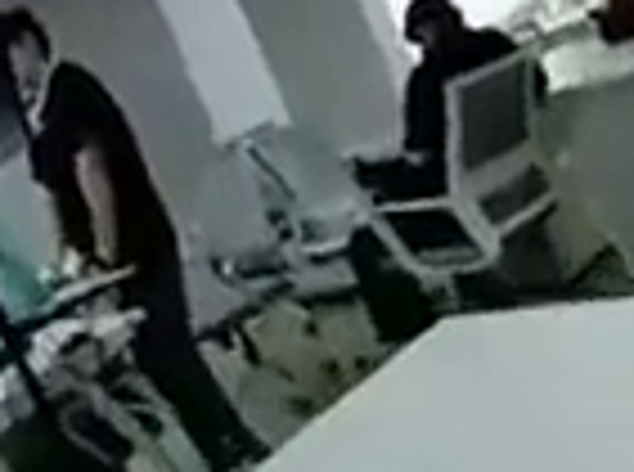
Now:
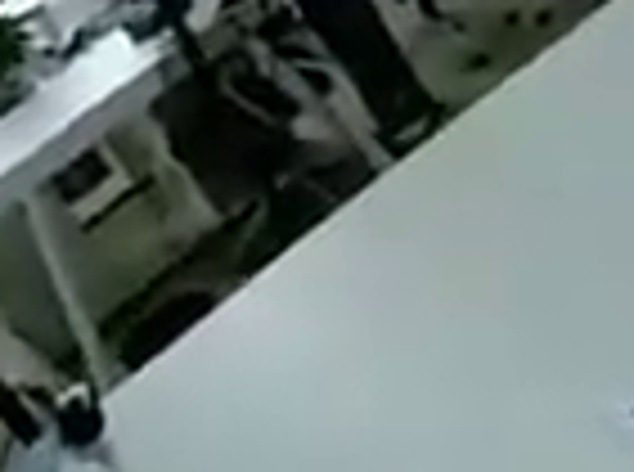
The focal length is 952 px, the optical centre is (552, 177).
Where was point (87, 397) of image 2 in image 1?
out of view
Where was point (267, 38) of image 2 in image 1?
[103, 382]
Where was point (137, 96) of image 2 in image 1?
out of view
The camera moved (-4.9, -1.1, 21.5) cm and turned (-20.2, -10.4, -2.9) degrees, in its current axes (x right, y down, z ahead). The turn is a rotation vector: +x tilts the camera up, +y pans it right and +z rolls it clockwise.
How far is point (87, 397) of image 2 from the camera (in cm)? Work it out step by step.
Match in image 1: out of view, so can't triangulate
Depth ≈ 68.1 cm
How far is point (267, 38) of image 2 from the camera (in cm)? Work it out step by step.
Match in image 1: (103, 382)
Lens distortion: too large to triangulate
Depth ≈ 230.6 cm
